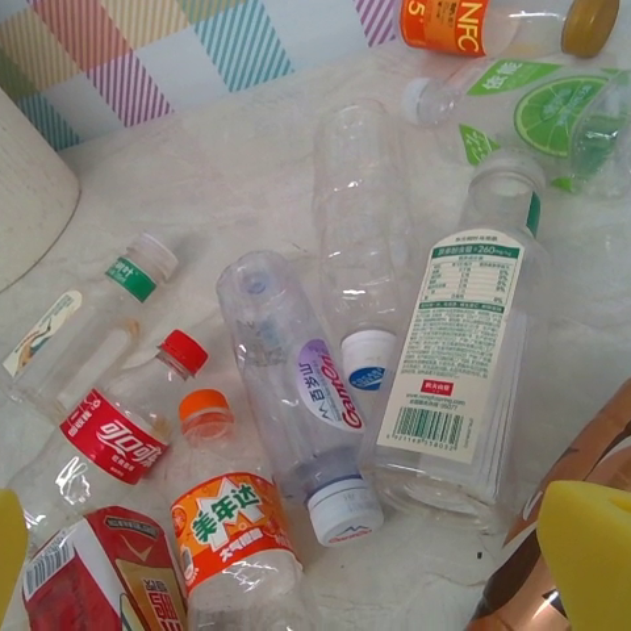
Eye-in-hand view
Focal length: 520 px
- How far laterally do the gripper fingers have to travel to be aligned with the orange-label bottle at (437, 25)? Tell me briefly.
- About 127 millimeters right, I think.
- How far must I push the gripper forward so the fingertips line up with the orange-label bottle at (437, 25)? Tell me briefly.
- About 397 millimeters.
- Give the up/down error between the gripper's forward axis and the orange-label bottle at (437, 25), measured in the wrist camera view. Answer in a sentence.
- Go 101 millimeters up.
